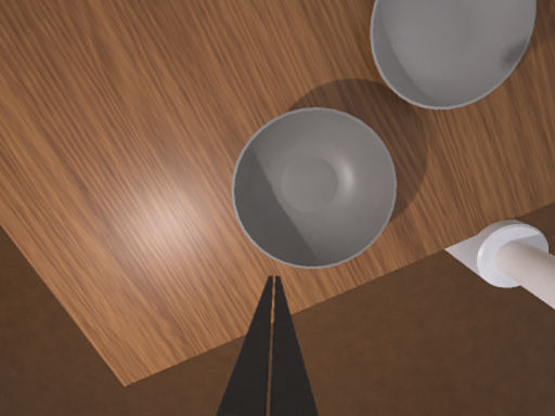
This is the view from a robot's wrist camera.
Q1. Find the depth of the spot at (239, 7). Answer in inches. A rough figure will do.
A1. approx. 14 in

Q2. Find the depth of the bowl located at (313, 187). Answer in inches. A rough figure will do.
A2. approx. 15 in

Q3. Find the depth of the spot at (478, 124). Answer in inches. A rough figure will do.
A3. approx. 14 in

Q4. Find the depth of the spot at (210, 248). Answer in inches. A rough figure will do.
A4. approx. 17 in

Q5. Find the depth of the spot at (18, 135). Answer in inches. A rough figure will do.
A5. approx. 15 in

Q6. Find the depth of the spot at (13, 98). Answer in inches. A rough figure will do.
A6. approx. 15 in

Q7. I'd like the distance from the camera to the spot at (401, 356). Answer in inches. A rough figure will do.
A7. approx. 48 in

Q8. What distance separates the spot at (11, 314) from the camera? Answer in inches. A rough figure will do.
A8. approx. 48 in

